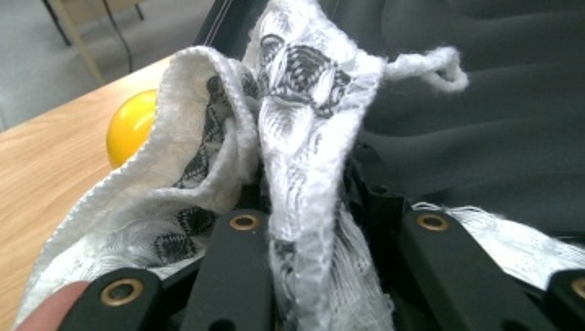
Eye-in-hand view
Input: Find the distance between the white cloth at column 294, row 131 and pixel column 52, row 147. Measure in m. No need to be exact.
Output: 0.32
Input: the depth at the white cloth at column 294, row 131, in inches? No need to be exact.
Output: 3
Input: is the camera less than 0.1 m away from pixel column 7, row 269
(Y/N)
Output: N
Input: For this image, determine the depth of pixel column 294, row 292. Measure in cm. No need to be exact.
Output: 6
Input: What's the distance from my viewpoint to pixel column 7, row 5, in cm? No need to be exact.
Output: 228
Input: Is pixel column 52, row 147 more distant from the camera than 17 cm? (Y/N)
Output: Y
